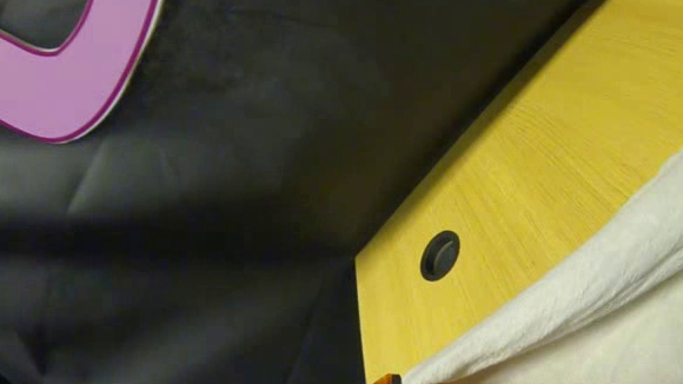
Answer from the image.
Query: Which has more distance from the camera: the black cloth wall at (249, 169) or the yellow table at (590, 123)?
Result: black cloth wall
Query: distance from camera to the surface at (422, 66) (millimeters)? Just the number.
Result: 373
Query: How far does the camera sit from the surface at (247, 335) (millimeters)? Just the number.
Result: 505
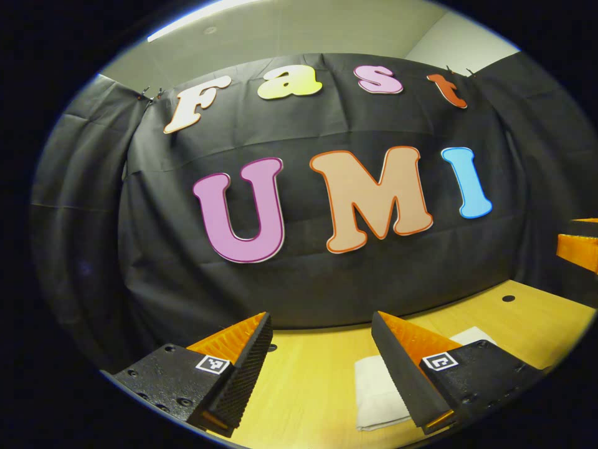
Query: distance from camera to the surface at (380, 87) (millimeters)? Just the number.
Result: 451
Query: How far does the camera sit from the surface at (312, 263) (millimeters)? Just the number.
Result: 525
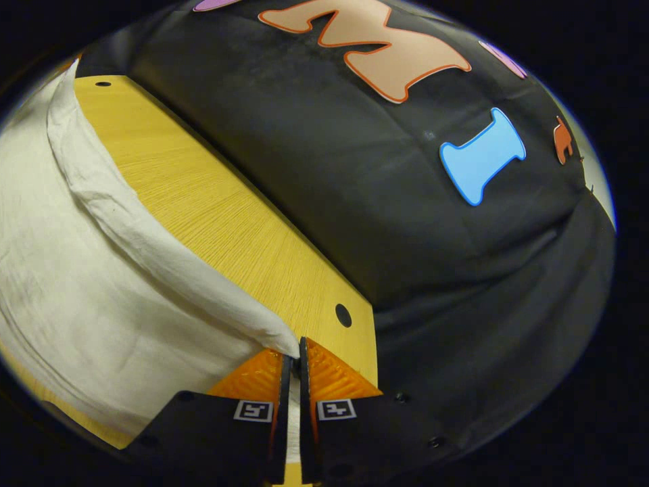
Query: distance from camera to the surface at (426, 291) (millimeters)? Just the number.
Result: 567
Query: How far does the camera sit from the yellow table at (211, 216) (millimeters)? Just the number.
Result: 271
